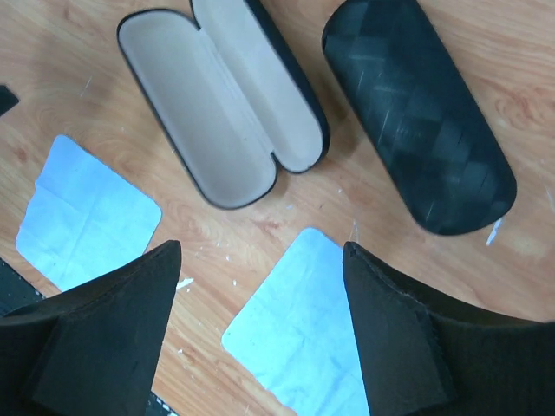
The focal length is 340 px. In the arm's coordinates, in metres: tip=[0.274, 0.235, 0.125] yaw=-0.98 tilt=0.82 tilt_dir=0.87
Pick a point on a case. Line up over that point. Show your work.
Case: at (230, 94)
Going straight down, the gripper lands at: (308, 219)
Gap right in the image ≈ -0.062 m
Gap up in the image ≈ 0.096 m
Image right, in the arm's axes = (cos(yaw), sin(yaw)) = (cos(-0.98), sin(-0.98)) = (0.557, -0.830)
Image up, in the arm's axes = (-sin(yaw), cos(yaw)) = (0.830, 0.557)
Move = gap right × image right + gap up × image up = -0.062 × (0.557, -0.830) + 0.096 × (0.830, 0.557) = (0.045, 0.105) m
New position = tip + move = (0.274, 0.235) + (0.045, 0.105) = (0.319, 0.340) m
Distance to move = √(0.045² + 0.105²) = 0.114 m
Lined up before the move (within 0.02 m)? 0.114 ≥ 0.02, so no
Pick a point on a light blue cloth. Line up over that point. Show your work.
Light blue cloth: at (291, 335)
Going straight down, the gripper lands at: (308, 219)
Gap right in the image ≈ -0.014 m
Gap up in the image ≈ -0.096 m
Image right, in the arm's axes = (cos(yaw), sin(yaw)) = (cos(-0.98), sin(-0.98)) = (0.557, -0.830)
Image up, in the arm's axes = (-sin(yaw), cos(yaw)) = (0.830, 0.557)
Move = gap right × image right + gap up × image up = -0.014 × (0.557, -0.830) + (-0.096) × (0.830, 0.557) = (-0.087, -0.042) m
New position = tip + move = (0.274, 0.235) + (-0.087, -0.042) = (0.187, 0.193) m
Distance to move = √((-0.087)² + (-0.042)²) = 0.097 m
Lined up before the move (within 0.02 m)? 0.097 ≥ 0.02, so no
